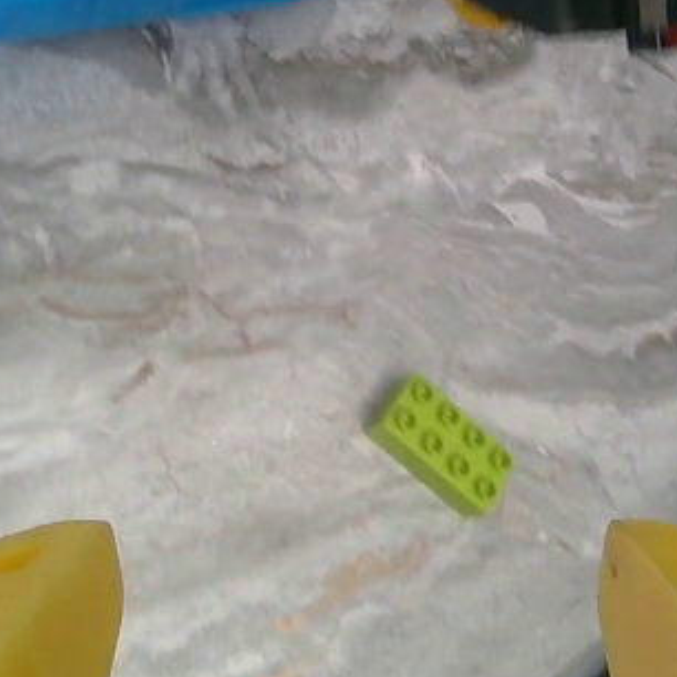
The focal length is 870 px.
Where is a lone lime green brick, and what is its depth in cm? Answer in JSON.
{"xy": [441, 445], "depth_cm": 38.1}
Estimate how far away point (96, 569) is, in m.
0.086
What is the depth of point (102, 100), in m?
0.395
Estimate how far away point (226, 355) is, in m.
0.376
